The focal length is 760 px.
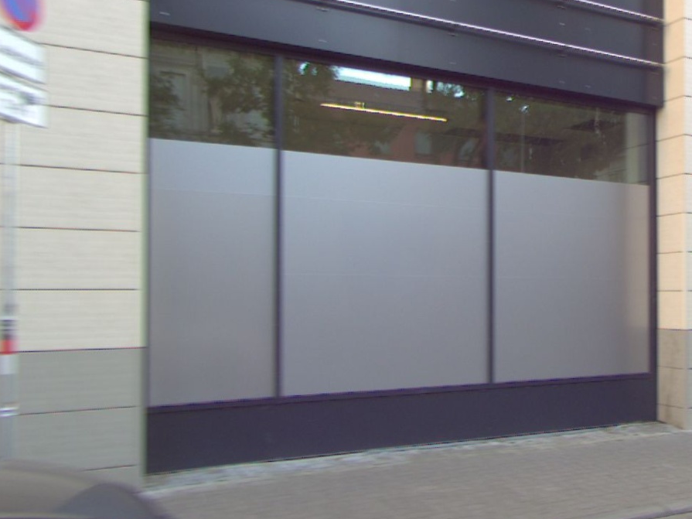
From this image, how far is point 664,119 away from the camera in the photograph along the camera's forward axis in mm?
8290

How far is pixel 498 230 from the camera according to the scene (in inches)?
306

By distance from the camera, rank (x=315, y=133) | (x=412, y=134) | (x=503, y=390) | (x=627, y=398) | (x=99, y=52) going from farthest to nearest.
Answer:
(x=412, y=134) → (x=315, y=133) → (x=627, y=398) → (x=503, y=390) → (x=99, y=52)

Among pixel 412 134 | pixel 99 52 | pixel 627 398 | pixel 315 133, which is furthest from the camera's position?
pixel 412 134

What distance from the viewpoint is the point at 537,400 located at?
313 inches

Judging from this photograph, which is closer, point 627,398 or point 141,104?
point 141,104

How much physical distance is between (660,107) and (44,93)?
6446 mm

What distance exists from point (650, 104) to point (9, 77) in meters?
6.67

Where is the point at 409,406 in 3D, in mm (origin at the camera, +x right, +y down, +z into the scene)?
(631, 1368, 7367)

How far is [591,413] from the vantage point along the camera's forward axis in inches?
320

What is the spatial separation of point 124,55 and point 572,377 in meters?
5.21

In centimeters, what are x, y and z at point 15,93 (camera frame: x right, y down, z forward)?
(-175, -86, 457)

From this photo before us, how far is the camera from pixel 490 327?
7712 mm

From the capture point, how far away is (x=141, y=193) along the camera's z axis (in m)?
6.54

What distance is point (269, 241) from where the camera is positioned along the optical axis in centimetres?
699

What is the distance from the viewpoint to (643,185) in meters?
8.53

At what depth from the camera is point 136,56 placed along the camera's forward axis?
20.4ft

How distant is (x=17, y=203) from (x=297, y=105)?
16.0m

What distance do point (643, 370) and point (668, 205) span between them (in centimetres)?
187

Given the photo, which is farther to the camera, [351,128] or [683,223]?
[351,128]

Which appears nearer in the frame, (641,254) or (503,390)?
(503,390)

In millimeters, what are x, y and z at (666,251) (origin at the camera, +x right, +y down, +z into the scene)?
(3667, -95, 8270)

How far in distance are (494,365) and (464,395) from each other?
493 millimetres
